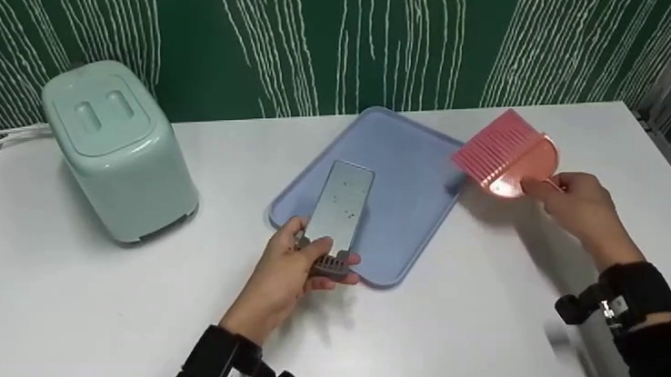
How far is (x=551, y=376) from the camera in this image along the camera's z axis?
56.0cm

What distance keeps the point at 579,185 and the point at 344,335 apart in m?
0.338

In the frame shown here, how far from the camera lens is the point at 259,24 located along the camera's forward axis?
69.9cm

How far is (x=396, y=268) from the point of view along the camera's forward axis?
647 millimetres

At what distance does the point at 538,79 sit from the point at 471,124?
0.141 metres

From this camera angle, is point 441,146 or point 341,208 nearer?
point 341,208

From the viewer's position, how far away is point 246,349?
19.18 inches

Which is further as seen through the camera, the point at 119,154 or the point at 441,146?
the point at 441,146

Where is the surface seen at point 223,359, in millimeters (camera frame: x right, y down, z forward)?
(-109, 166, 468)

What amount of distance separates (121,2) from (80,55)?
125 millimetres

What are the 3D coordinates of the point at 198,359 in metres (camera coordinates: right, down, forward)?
(-0.133, 0.166, 0.467)

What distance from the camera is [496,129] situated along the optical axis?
2.268 feet

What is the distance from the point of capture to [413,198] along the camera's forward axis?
72.0 cm

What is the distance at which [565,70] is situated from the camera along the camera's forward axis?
823 mm

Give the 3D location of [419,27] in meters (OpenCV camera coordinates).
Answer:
(0.128, -0.244, 0.725)

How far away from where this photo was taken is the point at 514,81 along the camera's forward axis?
83.0 centimetres

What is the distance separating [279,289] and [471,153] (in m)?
0.344

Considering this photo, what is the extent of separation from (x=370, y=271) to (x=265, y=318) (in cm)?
18.6

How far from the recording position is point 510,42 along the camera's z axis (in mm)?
767

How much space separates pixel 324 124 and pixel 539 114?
0.379 m
